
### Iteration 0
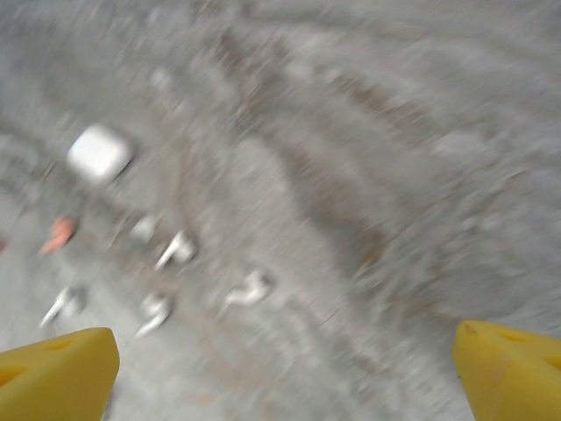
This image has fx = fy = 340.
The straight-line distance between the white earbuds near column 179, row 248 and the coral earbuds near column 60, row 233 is 11.8 centimetres.

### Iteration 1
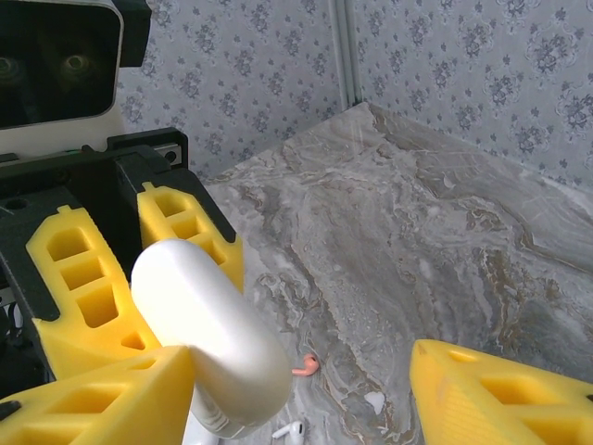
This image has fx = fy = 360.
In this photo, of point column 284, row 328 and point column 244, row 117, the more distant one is point column 244, row 117.
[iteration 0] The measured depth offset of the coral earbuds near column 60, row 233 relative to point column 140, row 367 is 4.8 centimetres.
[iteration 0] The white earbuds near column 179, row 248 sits 28.2 centimetres from the camera.
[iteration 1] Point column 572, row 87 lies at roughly 47.1 centimetres from the camera.
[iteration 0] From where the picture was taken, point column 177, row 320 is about 26.9 centimetres away.
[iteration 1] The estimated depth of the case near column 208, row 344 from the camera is 9.1 centimetres.
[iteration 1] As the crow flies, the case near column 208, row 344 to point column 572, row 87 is 57.8 centimetres.
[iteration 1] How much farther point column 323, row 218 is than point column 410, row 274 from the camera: 11.2 centimetres.
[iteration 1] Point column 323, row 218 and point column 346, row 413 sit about 29.2 centimetres from each other.
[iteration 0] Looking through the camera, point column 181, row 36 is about 40.5 centimetres away.
